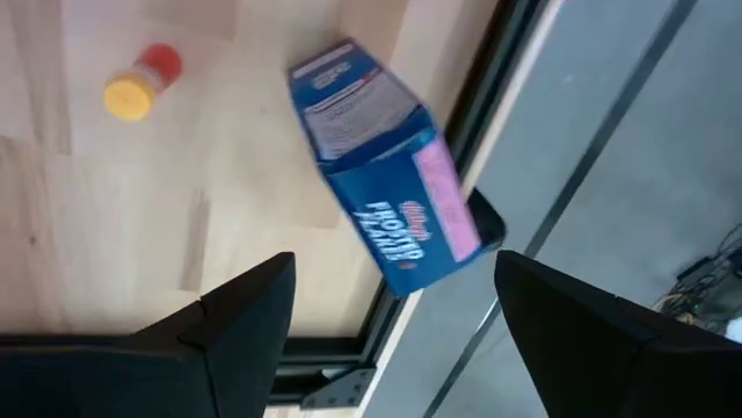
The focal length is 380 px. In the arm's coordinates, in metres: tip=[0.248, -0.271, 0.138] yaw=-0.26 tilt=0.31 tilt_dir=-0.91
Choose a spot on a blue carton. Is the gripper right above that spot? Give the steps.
Blue carton: at (388, 199)
Spot straight below the gripper: (386, 232)
Offset right in the picture: about 0.001 m
Offset up in the picture: about 0.013 m
Picture right, in the arm's axes = (cos(yaw), sin(yaw)) = (cos(-0.26), sin(-0.26)) = (0.966, -0.257)
Picture up, in the arm's axes = (-sin(yaw), cos(yaw)) = (0.257, 0.966)
Move = offset right * picture right + offset up * picture up = 0.001 * (0.966, -0.257) + 0.013 * (0.257, 0.966) = (0.004, 0.012) m
New position = tip + move = (0.248, -0.271) + (0.004, 0.012) = (0.252, -0.259) m
Length of the move = sqrt(0.004^2 + 0.012^2) = 0.013 m
Lined up (within 0.02 m)? 0.013 < 0.02, so yes
